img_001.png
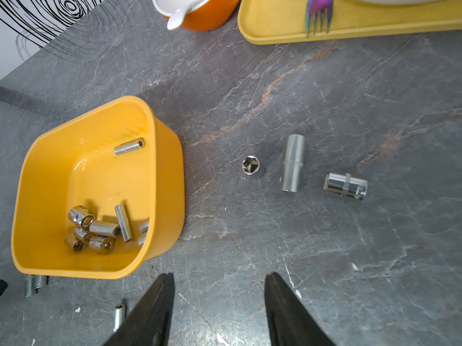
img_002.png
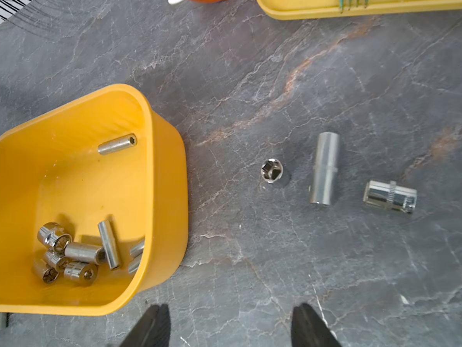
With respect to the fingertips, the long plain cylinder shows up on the right side of the frame.
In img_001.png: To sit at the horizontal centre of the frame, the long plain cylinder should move right.
